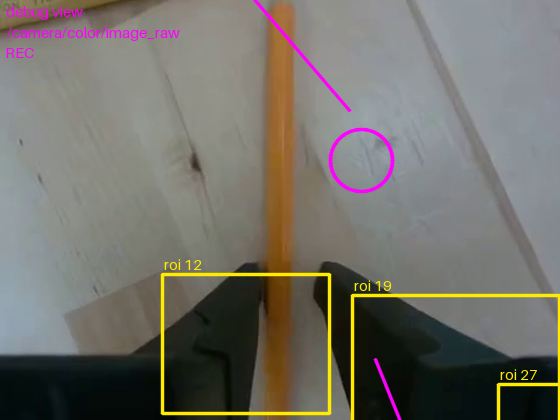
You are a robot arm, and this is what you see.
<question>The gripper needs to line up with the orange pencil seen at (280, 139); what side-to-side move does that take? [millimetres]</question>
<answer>5 left</answer>
